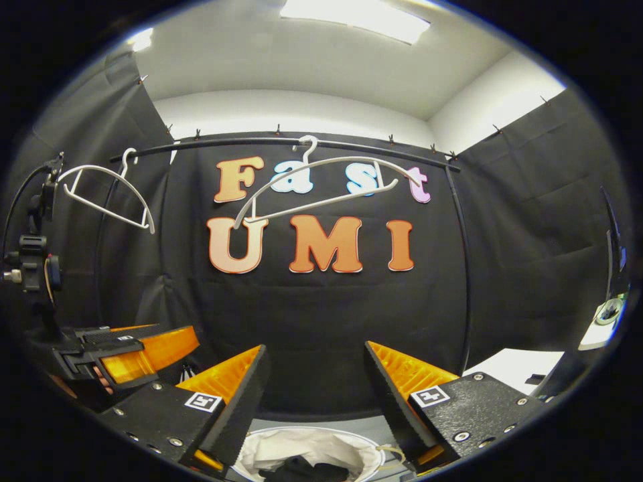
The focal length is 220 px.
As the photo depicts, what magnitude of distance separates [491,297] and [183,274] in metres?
1.936

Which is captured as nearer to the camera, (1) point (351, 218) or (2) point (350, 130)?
(1) point (351, 218)

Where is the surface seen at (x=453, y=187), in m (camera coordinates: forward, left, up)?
(0.530, -0.392, 0.182)

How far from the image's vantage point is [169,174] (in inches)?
39.40

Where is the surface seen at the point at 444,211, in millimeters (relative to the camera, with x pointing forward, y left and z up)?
(1366, -895, 249)

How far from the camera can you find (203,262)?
1.040 meters

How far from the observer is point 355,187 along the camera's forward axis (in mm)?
1308

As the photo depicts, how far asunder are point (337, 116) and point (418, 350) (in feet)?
8.537

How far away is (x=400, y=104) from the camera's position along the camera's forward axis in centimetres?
220.0

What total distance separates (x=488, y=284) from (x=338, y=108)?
2529 mm

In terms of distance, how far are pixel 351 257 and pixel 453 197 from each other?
2.380 feet

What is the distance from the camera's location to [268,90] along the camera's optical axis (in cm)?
193.3

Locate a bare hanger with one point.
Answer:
(323, 181)

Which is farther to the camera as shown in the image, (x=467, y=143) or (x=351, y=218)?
(x=467, y=143)

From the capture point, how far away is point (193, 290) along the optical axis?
38.85 inches

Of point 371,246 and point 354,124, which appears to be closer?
point 371,246

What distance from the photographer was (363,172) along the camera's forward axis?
4.417 ft

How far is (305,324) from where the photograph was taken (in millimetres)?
1038
